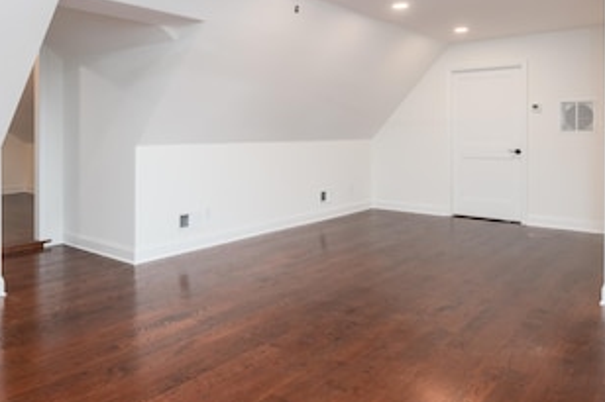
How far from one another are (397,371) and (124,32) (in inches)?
128

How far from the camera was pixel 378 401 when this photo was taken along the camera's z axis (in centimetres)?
249

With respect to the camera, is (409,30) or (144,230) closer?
(144,230)

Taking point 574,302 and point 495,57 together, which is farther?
point 495,57

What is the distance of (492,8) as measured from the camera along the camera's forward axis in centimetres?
508

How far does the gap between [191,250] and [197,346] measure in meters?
2.15

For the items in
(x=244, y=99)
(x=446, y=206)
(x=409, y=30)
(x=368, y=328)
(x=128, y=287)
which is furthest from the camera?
(x=446, y=206)

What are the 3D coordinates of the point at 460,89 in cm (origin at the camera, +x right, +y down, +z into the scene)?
(206, -150, 701)

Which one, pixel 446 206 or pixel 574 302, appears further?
pixel 446 206

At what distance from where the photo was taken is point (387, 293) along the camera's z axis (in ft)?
13.1

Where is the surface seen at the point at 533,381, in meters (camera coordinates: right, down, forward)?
(1.07, 0.82, 2.70)

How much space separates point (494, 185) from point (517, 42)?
180 cm

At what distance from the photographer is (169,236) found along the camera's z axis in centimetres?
491

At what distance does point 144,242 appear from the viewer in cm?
469

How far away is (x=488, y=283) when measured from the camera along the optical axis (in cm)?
427

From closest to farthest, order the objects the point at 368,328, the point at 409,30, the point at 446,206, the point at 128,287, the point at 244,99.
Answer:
1. the point at 368,328
2. the point at 128,287
3. the point at 244,99
4. the point at 409,30
5. the point at 446,206

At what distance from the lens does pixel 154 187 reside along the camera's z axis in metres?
4.73

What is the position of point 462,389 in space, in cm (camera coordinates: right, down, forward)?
(72, 83, 262)

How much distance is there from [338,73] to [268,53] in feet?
4.10

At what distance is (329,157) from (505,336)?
4.01 m

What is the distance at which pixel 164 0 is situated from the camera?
3540 mm

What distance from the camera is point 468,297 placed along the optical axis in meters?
3.93

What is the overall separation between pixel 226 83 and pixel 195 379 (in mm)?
2811
